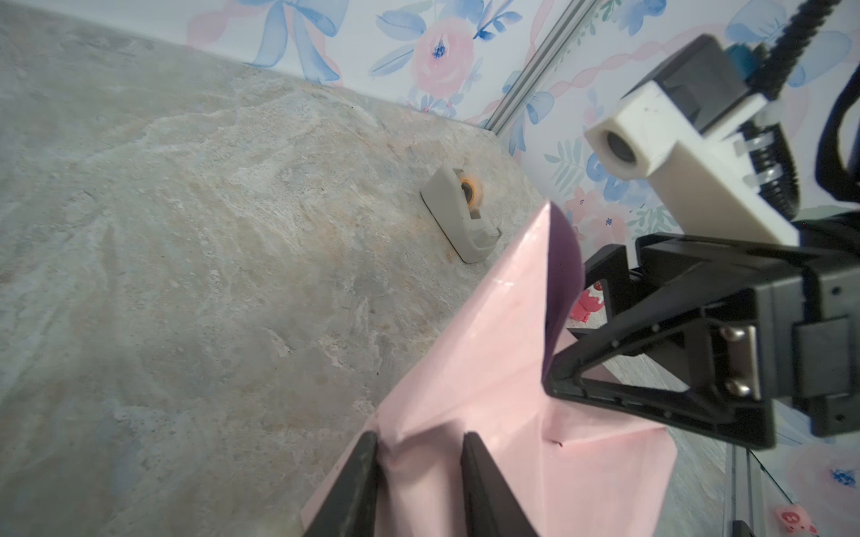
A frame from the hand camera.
(1) Tell me how long the grey tape dispenser is, end to end. Give it in cm. Reply in plain English.
Solution: Around 11.8 cm long.
(2) Would you mind estimating how wide the grey tape dispenser is in cm? Reply in plain English.
Solution: 6.0 cm
